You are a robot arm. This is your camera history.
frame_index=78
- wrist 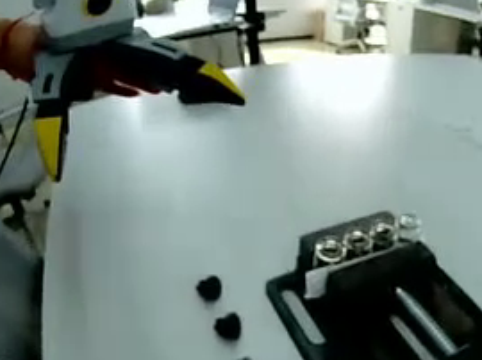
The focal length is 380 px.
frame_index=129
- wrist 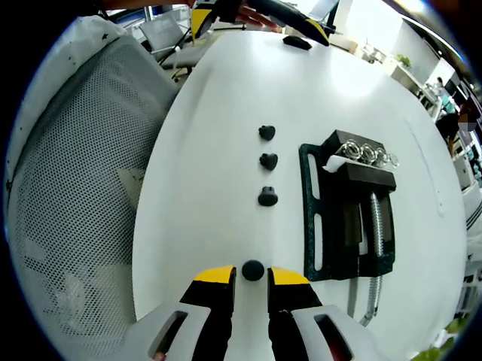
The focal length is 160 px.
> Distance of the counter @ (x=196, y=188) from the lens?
~0.158 meters
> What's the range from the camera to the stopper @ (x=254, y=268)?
~0.122 meters
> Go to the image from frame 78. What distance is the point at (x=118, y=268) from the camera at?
~0.314 meters
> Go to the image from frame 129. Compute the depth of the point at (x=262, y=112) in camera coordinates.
~0.198 meters
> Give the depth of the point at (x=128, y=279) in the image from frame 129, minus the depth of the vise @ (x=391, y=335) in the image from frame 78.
-0.082 meters
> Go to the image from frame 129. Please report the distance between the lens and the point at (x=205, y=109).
~0.197 meters
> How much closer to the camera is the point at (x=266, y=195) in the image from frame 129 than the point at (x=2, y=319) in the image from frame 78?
0.105 meters
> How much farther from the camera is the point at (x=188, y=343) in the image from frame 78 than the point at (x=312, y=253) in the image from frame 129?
0.105 meters
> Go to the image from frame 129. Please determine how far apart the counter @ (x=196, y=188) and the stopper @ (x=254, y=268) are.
~0.096 meters
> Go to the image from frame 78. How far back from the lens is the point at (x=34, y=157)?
~1.405 meters
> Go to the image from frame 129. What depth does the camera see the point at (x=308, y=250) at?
~0.137 meters
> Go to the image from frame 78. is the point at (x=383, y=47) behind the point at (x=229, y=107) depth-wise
Yes
